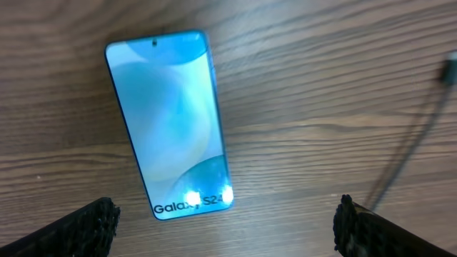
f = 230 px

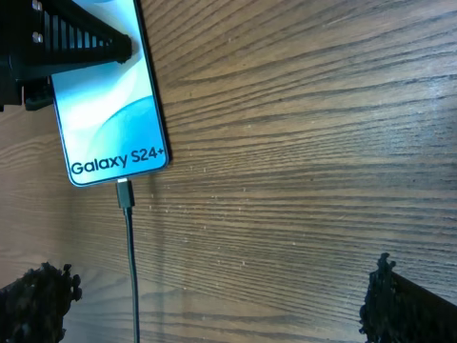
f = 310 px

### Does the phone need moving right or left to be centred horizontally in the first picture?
right

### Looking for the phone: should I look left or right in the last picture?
left

